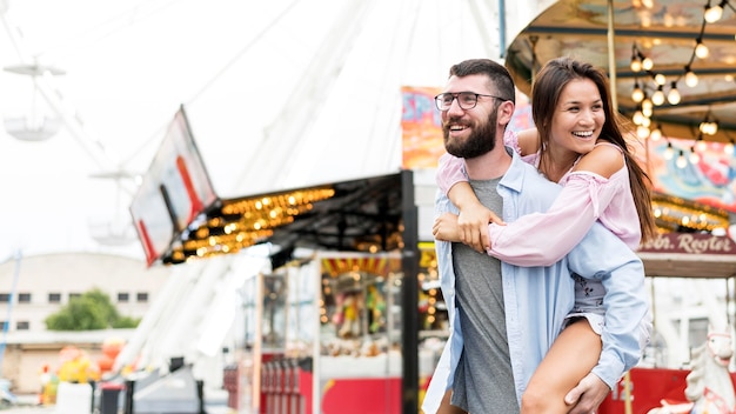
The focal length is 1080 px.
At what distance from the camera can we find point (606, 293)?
2545mm

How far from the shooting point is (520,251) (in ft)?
8.23

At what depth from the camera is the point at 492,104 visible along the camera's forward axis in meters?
2.65

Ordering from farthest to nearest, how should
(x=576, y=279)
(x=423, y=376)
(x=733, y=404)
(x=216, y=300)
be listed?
(x=216, y=300) > (x=423, y=376) > (x=733, y=404) > (x=576, y=279)

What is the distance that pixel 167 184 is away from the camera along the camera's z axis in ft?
41.3

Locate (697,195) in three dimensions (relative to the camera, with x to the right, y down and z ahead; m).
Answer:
(4.19, -0.14, 13.67)

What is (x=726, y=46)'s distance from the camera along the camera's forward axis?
7.70 m

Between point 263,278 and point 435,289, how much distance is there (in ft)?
16.4

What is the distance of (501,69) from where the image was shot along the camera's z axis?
106 inches

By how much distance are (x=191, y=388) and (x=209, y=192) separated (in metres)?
9.93

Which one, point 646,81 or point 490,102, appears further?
point 646,81

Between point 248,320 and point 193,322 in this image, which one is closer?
point 248,320

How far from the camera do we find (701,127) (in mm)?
9852

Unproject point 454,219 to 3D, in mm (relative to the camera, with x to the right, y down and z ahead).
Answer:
(216, 31, 2688)

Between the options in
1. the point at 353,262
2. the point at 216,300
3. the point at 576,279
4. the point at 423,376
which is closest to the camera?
the point at 576,279

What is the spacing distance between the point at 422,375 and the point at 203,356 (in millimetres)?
16532

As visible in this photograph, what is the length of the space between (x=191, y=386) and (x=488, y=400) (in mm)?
18183

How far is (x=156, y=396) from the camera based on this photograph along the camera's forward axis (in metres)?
18.9

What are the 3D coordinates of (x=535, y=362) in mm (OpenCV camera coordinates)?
(391, 364, 2516)

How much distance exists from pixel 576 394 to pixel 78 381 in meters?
19.3

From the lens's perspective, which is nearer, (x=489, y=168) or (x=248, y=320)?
(x=489, y=168)

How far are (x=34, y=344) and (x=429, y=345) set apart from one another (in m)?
53.5

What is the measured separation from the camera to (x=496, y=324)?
8.57 feet
